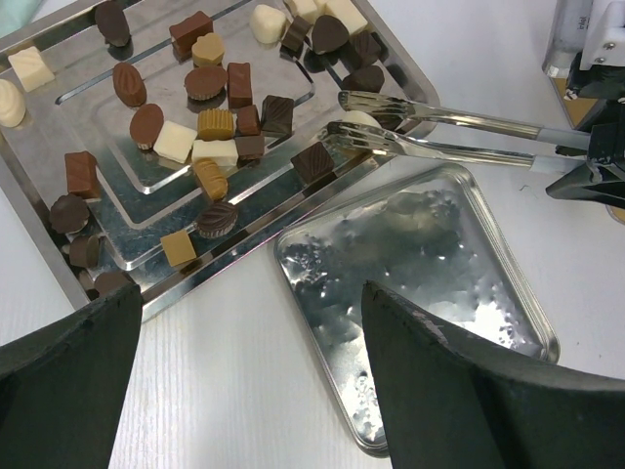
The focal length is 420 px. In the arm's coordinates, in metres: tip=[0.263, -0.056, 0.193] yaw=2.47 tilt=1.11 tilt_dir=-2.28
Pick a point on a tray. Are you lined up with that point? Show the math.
Tray: at (149, 204)
Spot straight below the gripper: (236, 312)
Gap right in the image ≈ -0.069 m
Gap up in the image ≈ 0.085 m
Image right, in the arm's axes = (cos(yaw), sin(yaw)) = (cos(2.47), sin(2.47)) = (-0.783, 0.622)
Image up, in the arm's axes = (-sin(yaw), cos(yaw)) = (-0.622, -0.783)
Move = gap right · image right + gap up · image up = -0.069 · (-0.783, 0.622) + 0.085 · (-0.622, -0.783) = (0.001, -0.109) m
Target = tip + move = (0.263, -0.056) + (0.001, -0.109) = (0.264, -0.165) m
Distance to move = √(0.001² + (-0.109)²) = 0.109 m
Lined up (within 0.02 m)? 0.109 ≥ 0.02, so no
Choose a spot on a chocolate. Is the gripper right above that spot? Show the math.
Chocolate: at (129, 87)
Spot straight below the gripper: (236, 312)
Gap right in the image ≈ -0.086 m
Gap up in the image ≈ 0.178 m
Image right, in the arm's axes = (cos(yaw), sin(yaw)) = (cos(2.47), sin(2.47)) = (-0.783, 0.622)
Image up, in the arm's axes = (-sin(yaw), cos(yaw)) = (-0.622, -0.783)
Move = gap right · image right + gap up · image up = -0.086 · (-0.783, 0.622) + 0.178 · (-0.622, -0.783) = (-0.043, -0.193) m
Target = tip + move = (0.263, -0.056) + (-0.043, -0.193) = (0.220, -0.249) m
Distance to move = √((-0.043)² + (-0.193)²) = 0.198 m
Lined up (within 0.02 m)? 0.198 ≥ 0.02, so no
